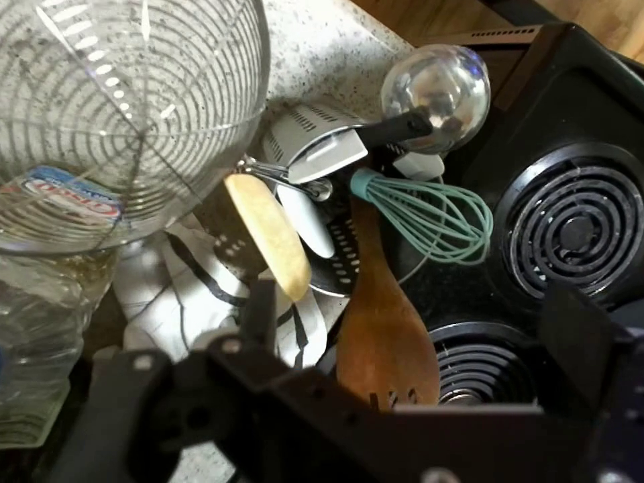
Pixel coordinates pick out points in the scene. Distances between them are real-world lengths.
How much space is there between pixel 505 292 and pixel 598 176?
0.145 meters

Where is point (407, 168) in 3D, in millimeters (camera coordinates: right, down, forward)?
(58, -50, 335)

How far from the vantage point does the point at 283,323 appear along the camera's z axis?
1.718 feet

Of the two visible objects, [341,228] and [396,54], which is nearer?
[341,228]

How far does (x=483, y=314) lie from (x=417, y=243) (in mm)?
260

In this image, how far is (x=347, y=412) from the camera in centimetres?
8.6

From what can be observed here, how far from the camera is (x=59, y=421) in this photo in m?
0.428

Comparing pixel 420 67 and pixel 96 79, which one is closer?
pixel 420 67

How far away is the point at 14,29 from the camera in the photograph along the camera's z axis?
0.405m

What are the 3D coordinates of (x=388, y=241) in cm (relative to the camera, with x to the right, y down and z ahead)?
(4.7, 0.0, 35.3)

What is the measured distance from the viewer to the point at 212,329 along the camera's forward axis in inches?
18.87

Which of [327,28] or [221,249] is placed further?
[221,249]

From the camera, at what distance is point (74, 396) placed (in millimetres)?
468

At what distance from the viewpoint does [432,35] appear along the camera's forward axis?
135.3 cm

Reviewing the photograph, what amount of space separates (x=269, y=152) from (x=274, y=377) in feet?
0.988

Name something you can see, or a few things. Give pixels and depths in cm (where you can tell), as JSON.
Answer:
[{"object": "holder", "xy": [310, 131], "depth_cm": 32.3}, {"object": "teal whisk", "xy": [431, 215], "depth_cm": 31.3}, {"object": "wire strainer", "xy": [143, 67]}, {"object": "metal ladle", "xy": [438, 97], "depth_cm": 26.7}, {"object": "pale tan utensil", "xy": [270, 235], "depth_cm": 20.9}]

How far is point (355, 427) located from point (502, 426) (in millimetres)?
30

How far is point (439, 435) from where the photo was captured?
0.087 m
